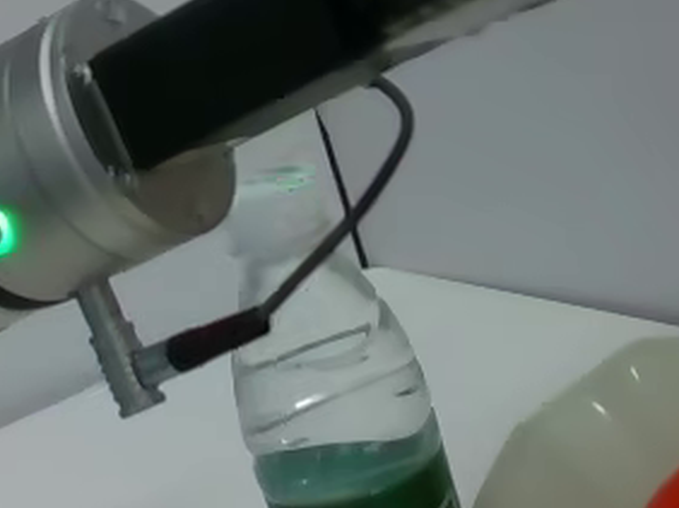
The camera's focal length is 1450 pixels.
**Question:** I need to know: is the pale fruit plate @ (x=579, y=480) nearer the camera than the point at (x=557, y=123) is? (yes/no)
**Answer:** Yes.

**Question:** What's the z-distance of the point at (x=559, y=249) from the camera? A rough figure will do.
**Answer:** Roughly 79 centimeters.

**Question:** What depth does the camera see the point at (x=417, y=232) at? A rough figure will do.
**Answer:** Roughly 92 centimeters.

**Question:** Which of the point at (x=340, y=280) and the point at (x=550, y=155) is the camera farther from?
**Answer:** The point at (x=550, y=155).

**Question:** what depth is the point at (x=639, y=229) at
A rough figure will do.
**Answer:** Roughly 73 centimeters.

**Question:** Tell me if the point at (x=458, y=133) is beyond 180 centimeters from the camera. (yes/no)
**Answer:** No.

